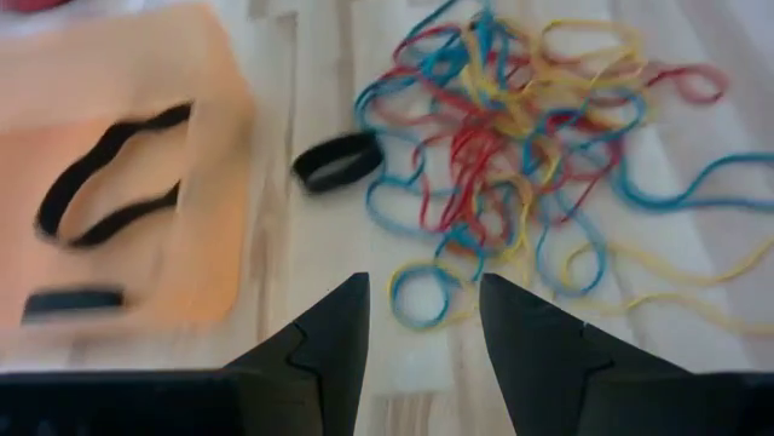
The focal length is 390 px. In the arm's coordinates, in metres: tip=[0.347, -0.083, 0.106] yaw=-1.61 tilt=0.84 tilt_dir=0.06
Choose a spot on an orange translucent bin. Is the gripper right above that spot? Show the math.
Orange translucent bin: pixel (98, 74)
Spot straight below the gripper: (433, 352)
Gap right in the picture ~ -0.219 m
Gap up in the picture ~ 0.179 m
Picture right, in the arm's axes = (cos(yaw), sin(yaw)) = (cos(-1.61), sin(-1.61)) = (-0.039, -0.999)
Picture up, in the arm's axes = (-sin(yaw), cos(yaw)) = (0.999, -0.039)
Move = gap right * picture right + gap up * picture up = -0.219 * (-0.039, -0.999) + 0.179 * (0.999, -0.039) = (0.187, 0.212) m
Goal = tip + move = (0.347, -0.083) + (0.187, 0.212) = (0.534, 0.129) m
Length of the move = sqrt(0.187**2 + 0.212**2) = 0.283 m
Lined up (within 0.02 m)? 0.283 >= 0.02, so no
